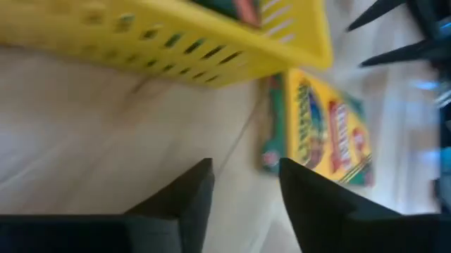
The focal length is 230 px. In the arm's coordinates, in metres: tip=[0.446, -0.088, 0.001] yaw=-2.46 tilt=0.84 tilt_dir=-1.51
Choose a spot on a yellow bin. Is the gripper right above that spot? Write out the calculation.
Yellow bin: at (216, 48)
Going straight down, the gripper lands at: (240, 169)
Error right in the picture ≈ -0.034 m
Error up in the picture ≈ 0.037 m
Picture right, in the arm's axes = (cos(yaw), sin(yaw)) = (cos(-2.46), sin(-2.46)) = (-0.777, -0.630)
Picture up, in the arm's axes = (-sin(yaw), cos(yaw)) = (0.630, -0.777)
Move = error right · picture right + error up · picture up = -0.034 · (-0.777, -0.630) + 0.037 · (0.630, -0.777) = (0.050, -0.007) m
Goal = tip + move = (0.446, -0.088) + (0.050, -0.007) = (0.496, -0.095) m
Length of the move = √(0.050² + (-0.007)²) = 0.050 m
Lined up (within 0.02 m)? 0.050 ≥ 0.02, so no
